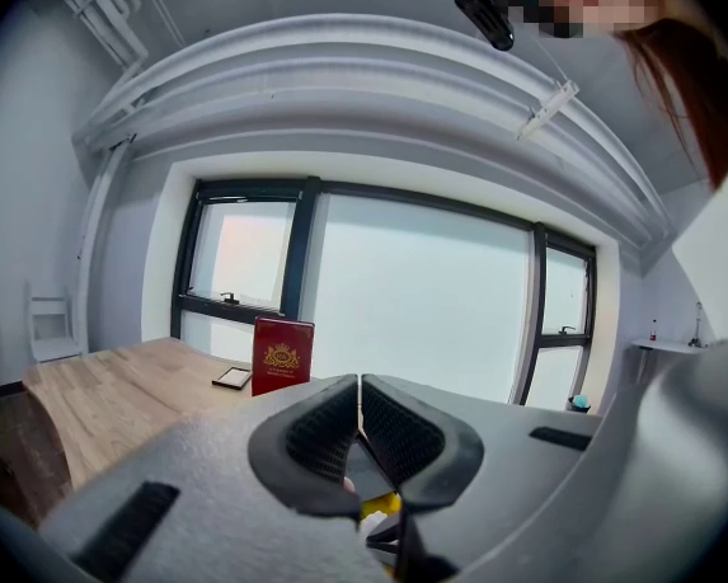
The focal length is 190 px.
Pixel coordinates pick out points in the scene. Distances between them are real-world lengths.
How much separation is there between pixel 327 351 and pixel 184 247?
1250mm

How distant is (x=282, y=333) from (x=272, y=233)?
874mm

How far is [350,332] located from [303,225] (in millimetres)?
694

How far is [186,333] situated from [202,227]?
2.616 feet

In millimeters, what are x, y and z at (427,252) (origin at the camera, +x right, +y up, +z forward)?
(398, 244, 1154)

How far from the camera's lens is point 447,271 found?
3.803 feet

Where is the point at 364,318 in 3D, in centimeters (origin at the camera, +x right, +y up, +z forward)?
(0.0, -16.1, 114.2)

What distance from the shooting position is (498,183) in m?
0.836

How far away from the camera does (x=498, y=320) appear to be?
1.176 meters

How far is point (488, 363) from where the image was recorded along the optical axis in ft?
3.861

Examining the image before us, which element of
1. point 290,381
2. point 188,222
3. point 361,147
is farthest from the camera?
point 188,222

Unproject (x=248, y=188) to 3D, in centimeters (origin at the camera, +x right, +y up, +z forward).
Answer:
(-77.4, 68.8, 106.0)

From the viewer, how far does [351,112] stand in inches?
29.94

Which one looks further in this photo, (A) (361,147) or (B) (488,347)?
(B) (488,347)

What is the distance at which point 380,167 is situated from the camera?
892 millimetres

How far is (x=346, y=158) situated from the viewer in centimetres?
84.2

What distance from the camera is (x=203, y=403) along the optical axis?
0.418 m

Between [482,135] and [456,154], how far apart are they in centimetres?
19.3

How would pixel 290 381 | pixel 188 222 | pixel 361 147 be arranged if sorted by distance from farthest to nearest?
1. pixel 188 222
2. pixel 361 147
3. pixel 290 381

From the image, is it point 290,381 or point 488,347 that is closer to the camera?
point 290,381

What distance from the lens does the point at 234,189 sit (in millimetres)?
1058

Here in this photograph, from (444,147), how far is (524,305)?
3.938 ft

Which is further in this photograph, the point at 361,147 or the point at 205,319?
the point at 205,319
